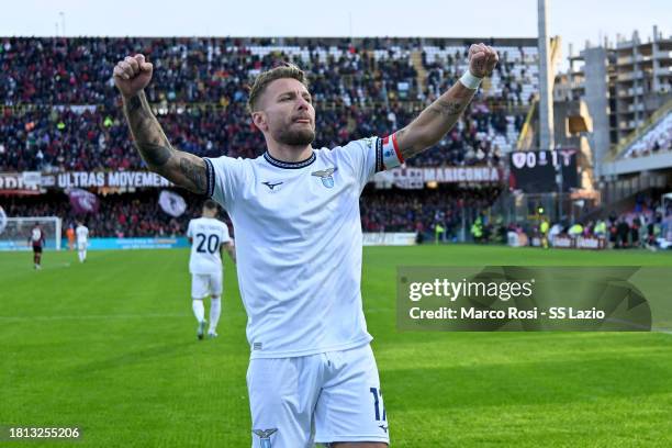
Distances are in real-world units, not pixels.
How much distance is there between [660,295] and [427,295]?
8.54 meters

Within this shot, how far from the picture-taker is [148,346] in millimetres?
14258

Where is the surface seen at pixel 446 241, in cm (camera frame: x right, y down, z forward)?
(736, 114, 6538)

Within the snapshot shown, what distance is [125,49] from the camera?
250 ft

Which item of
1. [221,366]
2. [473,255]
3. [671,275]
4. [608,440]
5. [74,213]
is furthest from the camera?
[74,213]

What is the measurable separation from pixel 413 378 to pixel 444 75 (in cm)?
6765

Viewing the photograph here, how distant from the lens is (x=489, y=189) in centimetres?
7150

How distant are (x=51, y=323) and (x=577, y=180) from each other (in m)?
38.1

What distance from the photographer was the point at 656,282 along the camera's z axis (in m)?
22.1

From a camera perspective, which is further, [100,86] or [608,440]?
[100,86]

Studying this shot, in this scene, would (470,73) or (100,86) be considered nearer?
(470,73)

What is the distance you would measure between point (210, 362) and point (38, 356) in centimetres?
262

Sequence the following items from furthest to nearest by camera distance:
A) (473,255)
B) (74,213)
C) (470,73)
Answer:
(74,213) → (473,255) → (470,73)

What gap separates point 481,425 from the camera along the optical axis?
28.0ft

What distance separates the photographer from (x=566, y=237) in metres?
50.7

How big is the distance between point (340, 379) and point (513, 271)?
398 inches

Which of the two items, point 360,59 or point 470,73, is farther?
point 360,59

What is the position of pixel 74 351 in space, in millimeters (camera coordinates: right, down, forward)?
(-3690, 1803, 13812)

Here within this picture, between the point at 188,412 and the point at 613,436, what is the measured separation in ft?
12.7

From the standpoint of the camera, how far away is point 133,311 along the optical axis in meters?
19.8

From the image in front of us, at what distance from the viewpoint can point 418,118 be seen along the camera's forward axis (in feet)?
15.8

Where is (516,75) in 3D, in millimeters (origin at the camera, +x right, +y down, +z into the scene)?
(14454, -11906, 78438)

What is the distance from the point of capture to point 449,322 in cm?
1588
